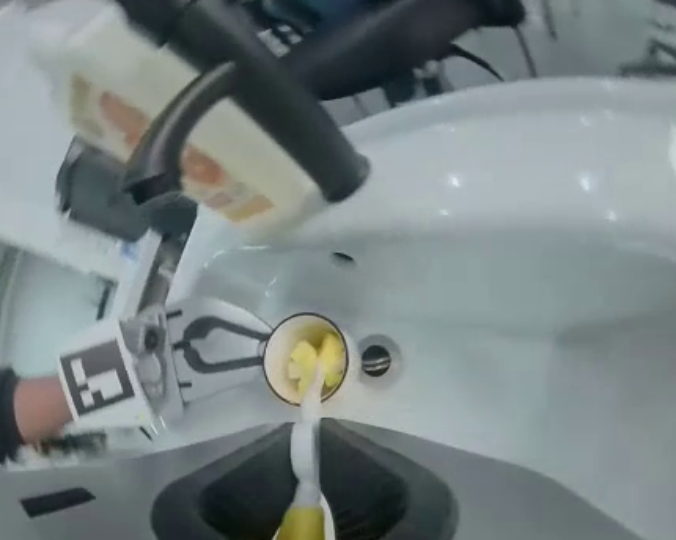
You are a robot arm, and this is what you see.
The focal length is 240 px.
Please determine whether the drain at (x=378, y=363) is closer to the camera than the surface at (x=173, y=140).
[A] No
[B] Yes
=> A
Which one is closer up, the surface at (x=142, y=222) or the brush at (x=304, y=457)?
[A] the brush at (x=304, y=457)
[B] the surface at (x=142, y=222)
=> A
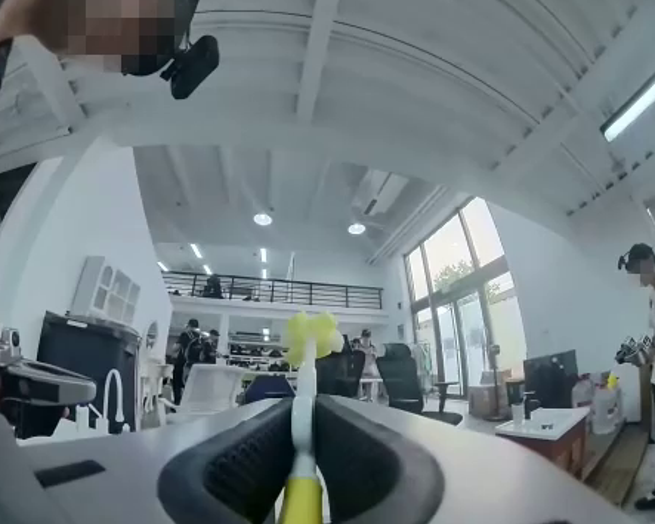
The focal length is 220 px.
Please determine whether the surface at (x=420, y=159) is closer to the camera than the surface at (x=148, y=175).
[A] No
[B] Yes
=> B
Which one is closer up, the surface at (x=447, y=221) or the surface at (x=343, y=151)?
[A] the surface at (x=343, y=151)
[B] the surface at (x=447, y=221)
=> A
